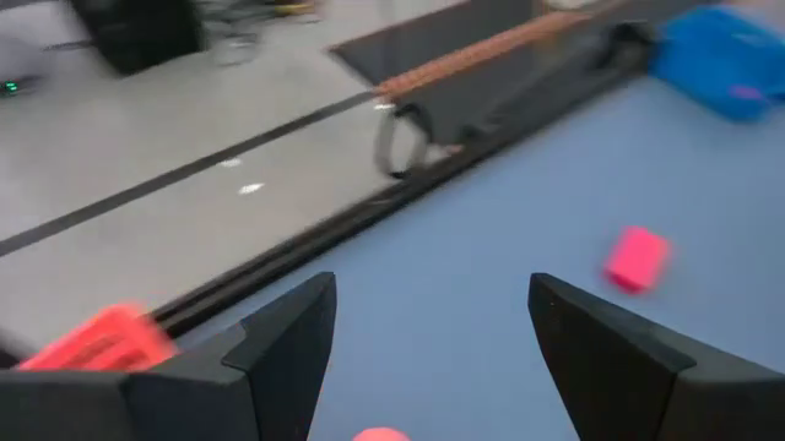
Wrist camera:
Query: Is the orange-red tray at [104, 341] left or right of the gripper, and by how much?
Result: left by 19.0cm
Query: is the pink block left of the jaws
Result: no
Query: Tell me the along-axis distance from the gripper's tips to the pink block.
Result: 21.1cm
Query: how far do the fingers have to go forward to get to the orange-red tray
Result: 10.5cm
